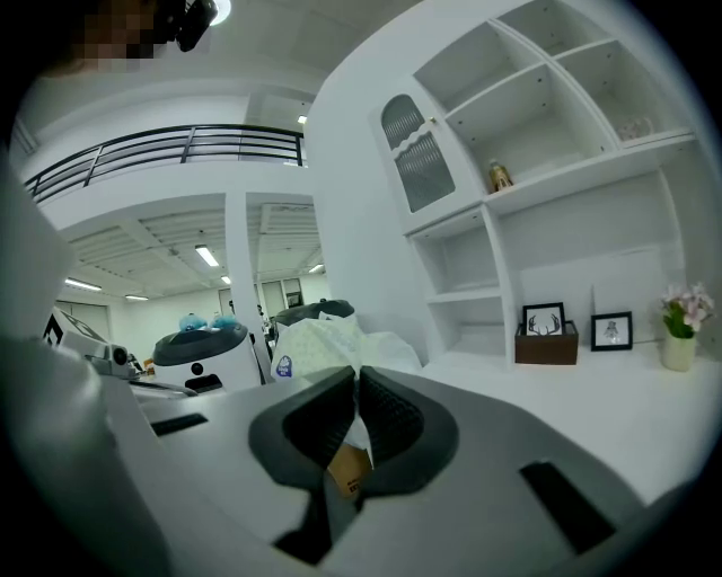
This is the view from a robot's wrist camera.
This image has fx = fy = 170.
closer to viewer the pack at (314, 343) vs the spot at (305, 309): The pack at (314, 343).
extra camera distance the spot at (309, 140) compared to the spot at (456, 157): 1.45 m.
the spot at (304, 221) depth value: 2.86 m.
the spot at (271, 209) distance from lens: 2.07 m.
